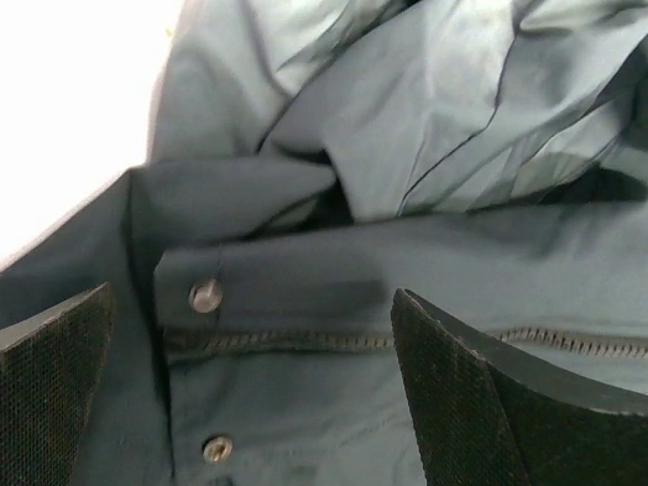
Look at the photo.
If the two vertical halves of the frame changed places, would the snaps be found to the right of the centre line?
yes

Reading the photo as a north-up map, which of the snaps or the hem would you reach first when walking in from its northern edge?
the snaps

